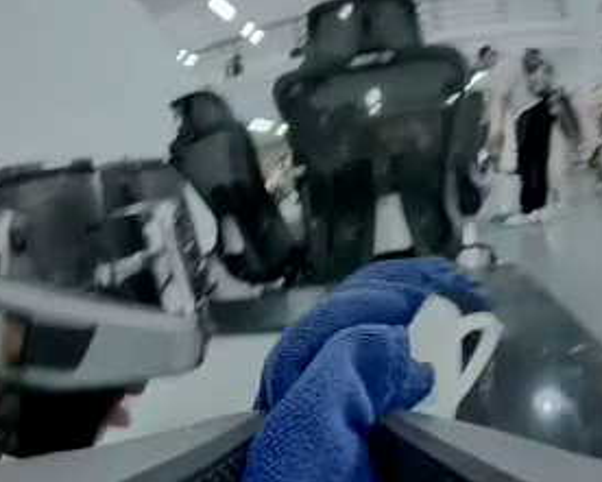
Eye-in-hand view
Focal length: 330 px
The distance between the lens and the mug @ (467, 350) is 0.175 meters.
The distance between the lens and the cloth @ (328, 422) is 0.086 meters.
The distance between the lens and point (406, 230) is 0.907 meters.
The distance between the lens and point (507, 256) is 1.926 meters.
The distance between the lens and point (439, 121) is 0.799 meters.
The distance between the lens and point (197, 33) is 5.123 meters.
